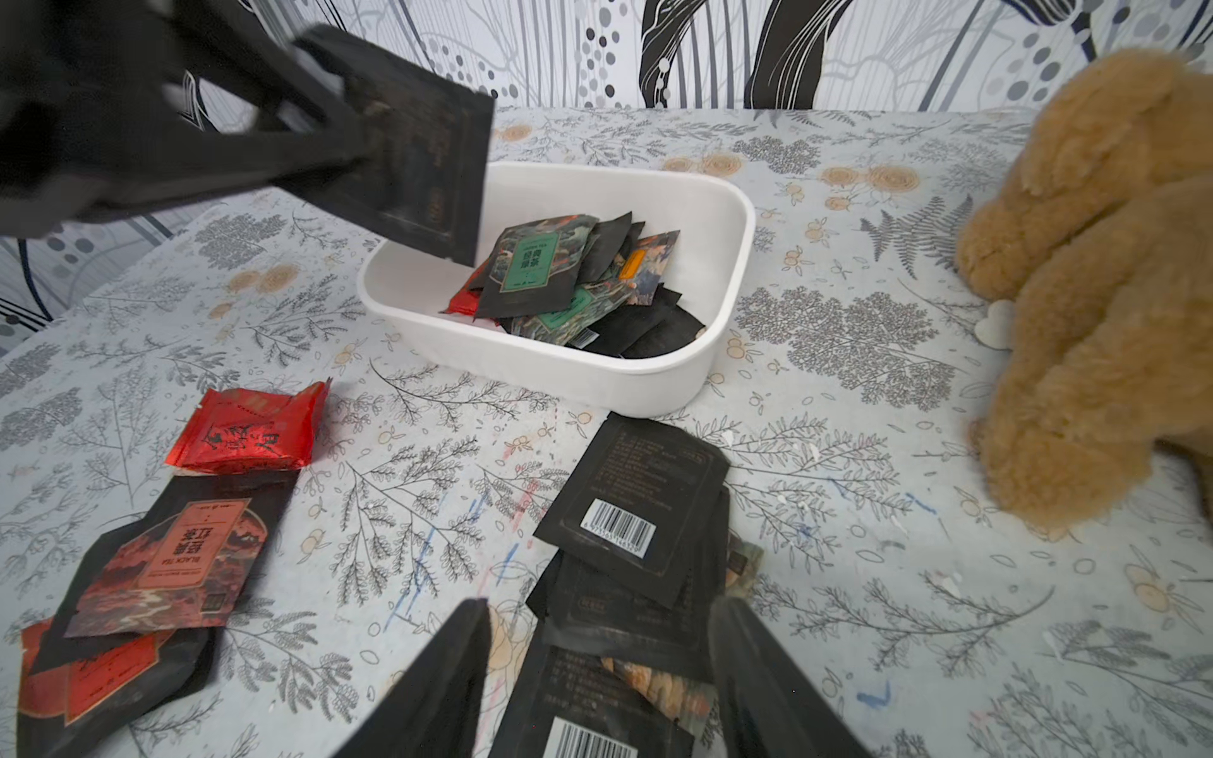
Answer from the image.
<question>Say whether the white storage box at x=410, y=282 appears up or down from the red sachet at x=250, y=430 in the image.
A: up B: down</question>
<answer>A</answer>
<question>Considering only horizontal position, should the red sachet at x=250, y=430 be moved right or left to be centred in the frame?
A: right B: left</question>
<answer>A</answer>
<question>If we moved the white storage box at x=410, y=282 instead of the camera, which way sideways would it need to go to be horizontally centred in the photo?
A: right B: left</question>
<answer>A</answer>
